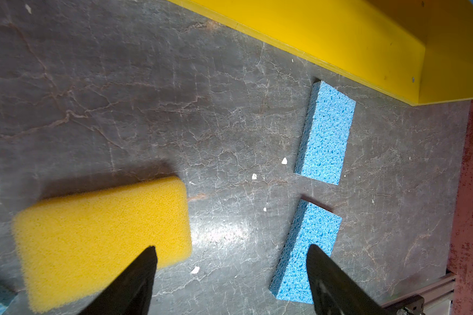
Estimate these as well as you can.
**Leaving out the nearer of the blue sponge at pixel <315, 226> and the thick yellow sponge at pixel <81, 235> to the camera, is the blue sponge at pixel <315, 226> the one left? Answer in JSON.**
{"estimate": "yes"}

**If this photo were flipped horizontally, would the blue sponge at pixel <315, 226> appear on the right or left side of the gripper? Answer in JSON.**
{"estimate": "left"}

**If the camera's view of one object were obstructed by the other after lining them up, which would be getting obstructed, the thick yellow sponge at pixel <81, 235> or the blue sponge at pixel <315, 226>? Answer in JSON.**
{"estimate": "the blue sponge"}

**In the camera image, is it false that the thick yellow sponge at pixel <81, 235> isn't on the blue sponge at pixel <315, 226>'s right? Answer in JSON.**
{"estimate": "no"}

